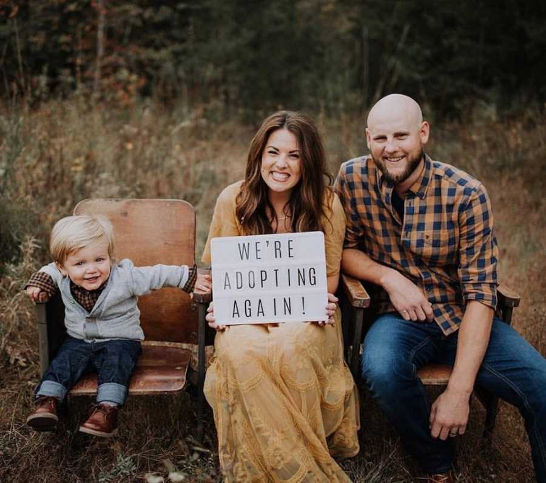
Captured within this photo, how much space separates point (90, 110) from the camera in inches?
288

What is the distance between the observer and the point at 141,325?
3.28m

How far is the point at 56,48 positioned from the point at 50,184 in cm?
505

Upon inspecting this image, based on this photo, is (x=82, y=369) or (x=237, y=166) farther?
(x=237, y=166)

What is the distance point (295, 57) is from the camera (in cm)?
1145

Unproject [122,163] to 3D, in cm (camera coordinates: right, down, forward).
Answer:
(-149, -78, 566)

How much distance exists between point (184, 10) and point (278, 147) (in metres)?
9.13

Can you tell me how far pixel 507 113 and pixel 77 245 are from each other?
7.02 m

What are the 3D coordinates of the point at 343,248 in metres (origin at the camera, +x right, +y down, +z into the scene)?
(0.39, 0.04, 3.17)

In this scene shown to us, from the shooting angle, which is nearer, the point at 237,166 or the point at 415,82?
the point at 237,166

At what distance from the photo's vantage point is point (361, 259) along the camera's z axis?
308cm

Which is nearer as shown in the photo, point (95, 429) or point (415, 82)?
point (95, 429)

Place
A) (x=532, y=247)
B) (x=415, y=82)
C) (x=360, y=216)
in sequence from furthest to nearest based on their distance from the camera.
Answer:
1. (x=415, y=82)
2. (x=532, y=247)
3. (x=360, y=216)

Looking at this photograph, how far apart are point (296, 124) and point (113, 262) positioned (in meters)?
1.17

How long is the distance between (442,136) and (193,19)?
5.44 meters

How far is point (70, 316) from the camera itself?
112 inches

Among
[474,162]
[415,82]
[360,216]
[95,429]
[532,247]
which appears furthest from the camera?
[415,82]

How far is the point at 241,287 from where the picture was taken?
276 centimetres

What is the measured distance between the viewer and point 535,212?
573 cm

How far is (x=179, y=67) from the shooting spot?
33.4 feet

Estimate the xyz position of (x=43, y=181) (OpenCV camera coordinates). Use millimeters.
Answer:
(-1921, -504, 4789)

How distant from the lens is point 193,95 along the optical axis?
979 cm

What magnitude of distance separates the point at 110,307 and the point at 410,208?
159 centimetres
